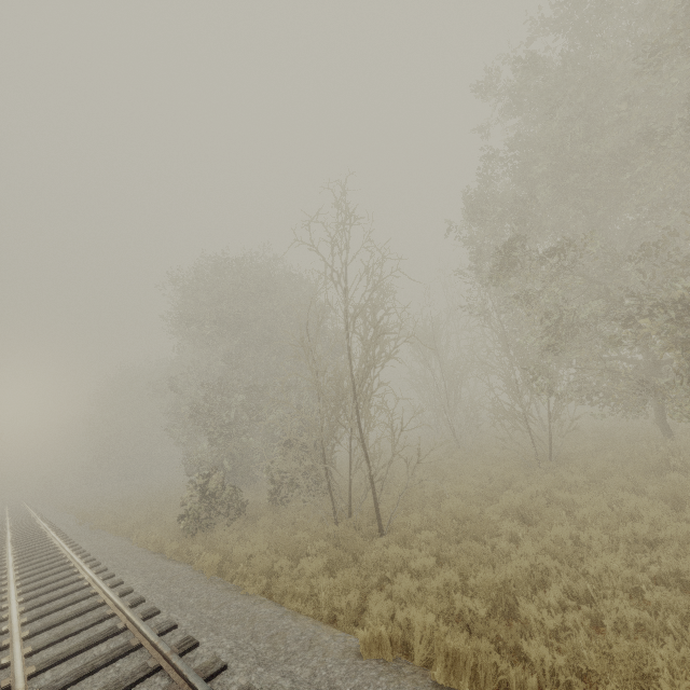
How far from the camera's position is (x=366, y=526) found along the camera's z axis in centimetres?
1023

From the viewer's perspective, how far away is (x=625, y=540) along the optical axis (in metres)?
6.66

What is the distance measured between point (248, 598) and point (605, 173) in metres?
18.0

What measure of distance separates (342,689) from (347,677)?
7.2 inches

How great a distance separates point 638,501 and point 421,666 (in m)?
6.23

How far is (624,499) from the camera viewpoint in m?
8.06

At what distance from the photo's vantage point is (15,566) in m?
12.9

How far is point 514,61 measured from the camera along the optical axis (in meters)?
11.2

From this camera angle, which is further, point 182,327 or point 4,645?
point 182,327

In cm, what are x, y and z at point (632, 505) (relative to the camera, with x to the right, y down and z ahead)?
(634, 353, 762)

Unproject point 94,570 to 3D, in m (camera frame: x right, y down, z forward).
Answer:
(-7.37, 6.64, 10.15)

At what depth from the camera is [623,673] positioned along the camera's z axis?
3.70 m

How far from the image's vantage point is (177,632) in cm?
595

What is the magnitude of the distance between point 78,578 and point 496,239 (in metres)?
18.8

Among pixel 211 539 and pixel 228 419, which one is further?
pixel 228 419

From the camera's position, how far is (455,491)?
11.9 metres

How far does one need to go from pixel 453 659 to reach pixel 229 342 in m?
20.5

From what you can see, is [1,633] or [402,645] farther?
[1,633]

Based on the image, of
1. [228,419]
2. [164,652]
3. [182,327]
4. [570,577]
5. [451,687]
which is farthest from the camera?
[182,327]

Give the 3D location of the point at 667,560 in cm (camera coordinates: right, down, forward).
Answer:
(554, 369, 591)

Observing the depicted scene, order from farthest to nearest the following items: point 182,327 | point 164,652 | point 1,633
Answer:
point 182,327
point 1,633
point 164,652

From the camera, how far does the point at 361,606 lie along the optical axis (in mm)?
6531

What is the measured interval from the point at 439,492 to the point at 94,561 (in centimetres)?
1174
